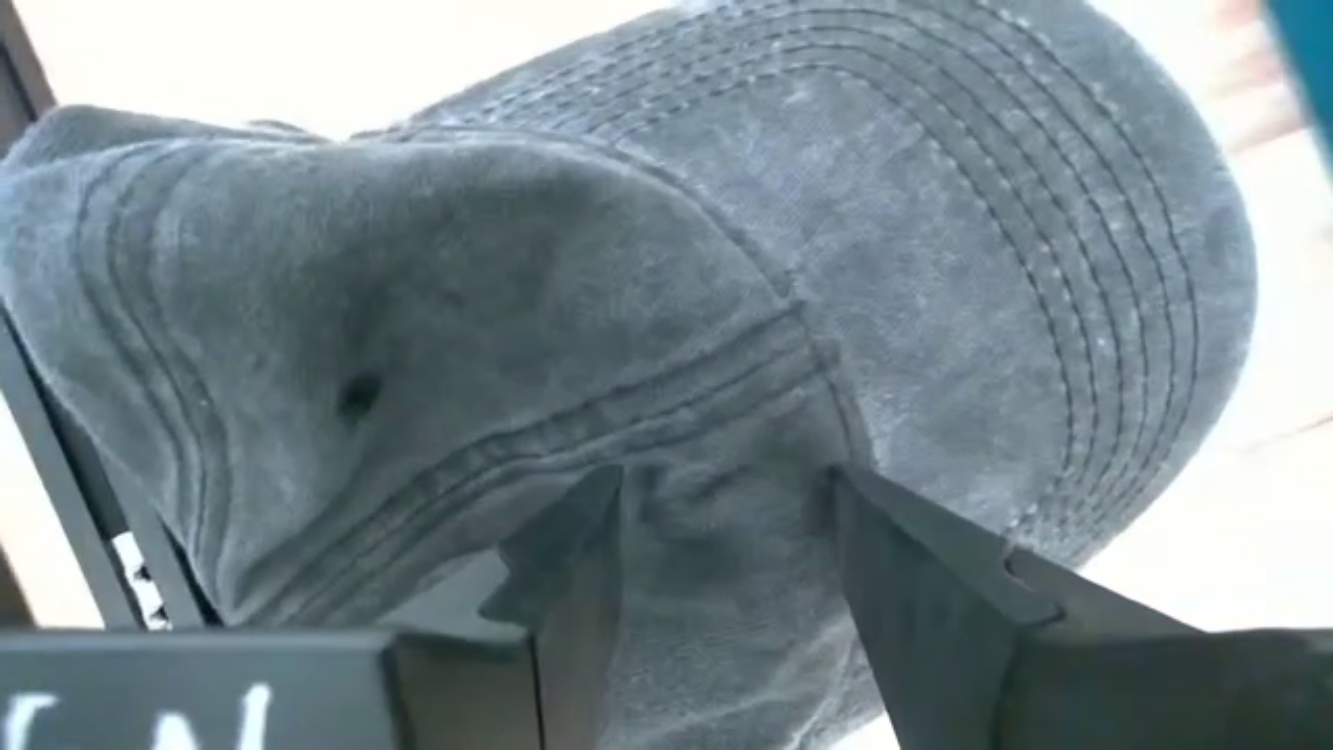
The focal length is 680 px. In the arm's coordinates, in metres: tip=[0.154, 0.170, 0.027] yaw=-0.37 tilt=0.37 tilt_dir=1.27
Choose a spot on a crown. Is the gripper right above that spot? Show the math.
Crown: at (727, 490)
Where the gripper would land: (734, 499)
Gap right in the image ≈ -0.002 m
Gap up in the image ≈ 0.002 m
Image right, in the arm's axes = (cos(yaw), sin(yaw)) = (cos(-0.37), sin(-0.37)) = (0.932, -0.362)
Image up, in the arm's axes = (-sin(yaw), cos(yaw)) = (0.362, 0.932)
Move = gap right × image right + gap up × image up = -0.002 × (0.932, -0.362) + 0.002 × (0.362, 0.932) = (-0.001, 0.003) m
New position = tip + move = (0.154, 0.170) + (-0.001, 0.003) = (0.153, 0.173) m
Length of the move = √((-0.001)² + 0.003²) = 0.003 m
Lined up (within 0.02 m)? 0.003 < 0.02, so yes
